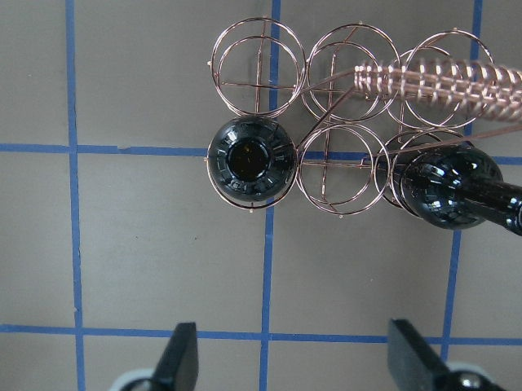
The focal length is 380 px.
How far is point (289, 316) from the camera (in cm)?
49.1
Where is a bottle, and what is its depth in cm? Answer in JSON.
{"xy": [452, 185], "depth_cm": 28.8}
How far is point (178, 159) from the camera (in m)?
0.464
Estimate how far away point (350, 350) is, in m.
0.497
